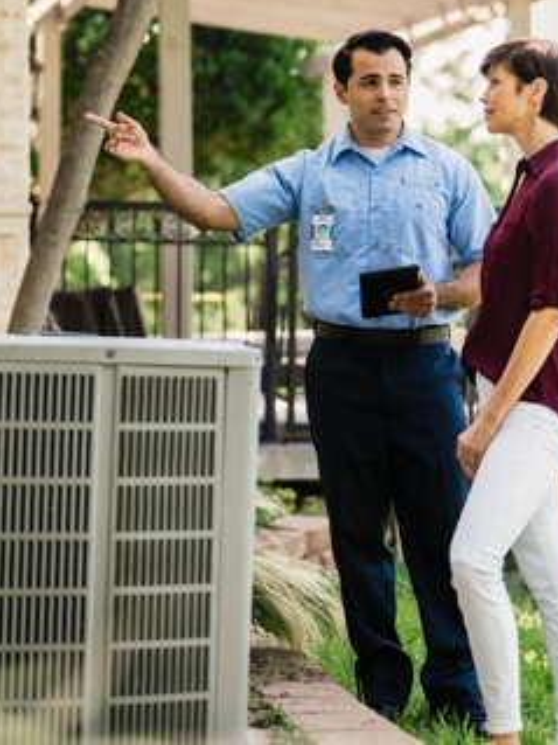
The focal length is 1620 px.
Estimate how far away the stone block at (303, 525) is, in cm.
633.0
